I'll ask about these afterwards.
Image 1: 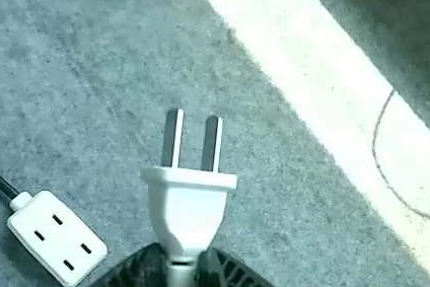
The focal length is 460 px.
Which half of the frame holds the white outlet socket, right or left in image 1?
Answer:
left
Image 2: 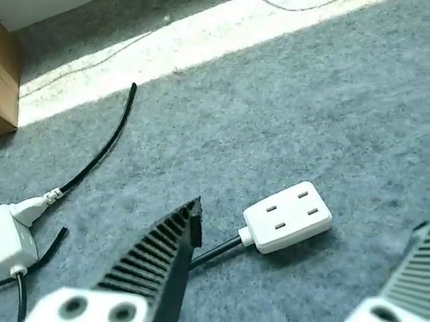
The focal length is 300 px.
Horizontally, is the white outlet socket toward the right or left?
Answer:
right
